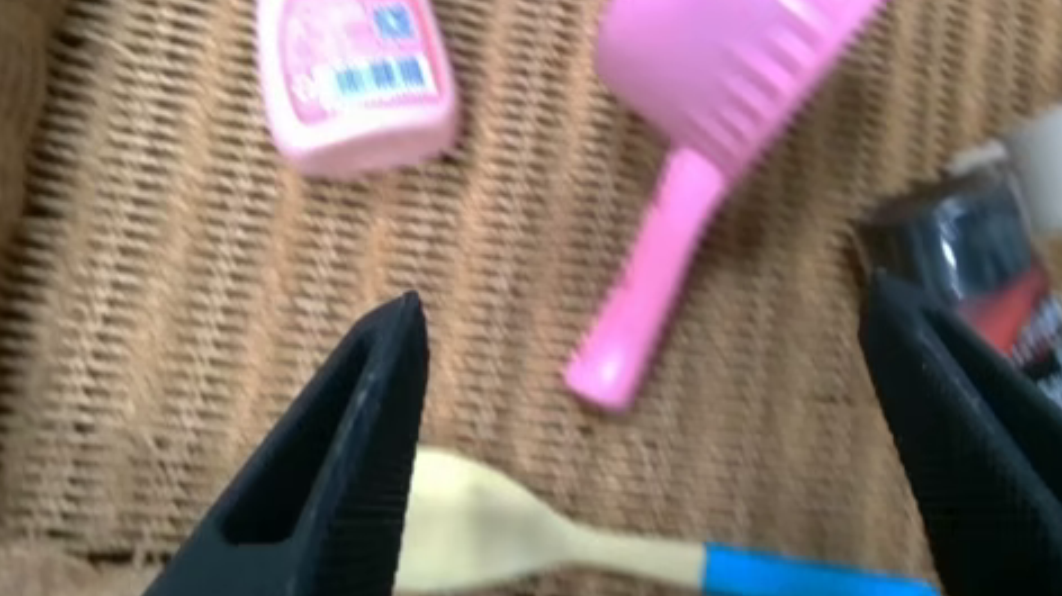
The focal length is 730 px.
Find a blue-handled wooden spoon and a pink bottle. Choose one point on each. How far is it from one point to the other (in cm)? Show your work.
Blue-handled wooden spoon: at (622, 565), depth ≈ 20.9 cm
Pink bottle: at (347, 43), depth ≈ 20.2 cm
Gap across the image ≈ 16.6 cm
Depth gap = 20.9 − 20.2 = 0.7 cm
Straight-line distance = √(gap across the image² + depth gap²) = √(16.6² + 0.7²) = 16.6 cm
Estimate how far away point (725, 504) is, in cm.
23.4
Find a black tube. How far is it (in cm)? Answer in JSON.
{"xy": [986, 268], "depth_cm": 20.6}
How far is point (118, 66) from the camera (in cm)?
22.2
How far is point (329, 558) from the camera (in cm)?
7.6
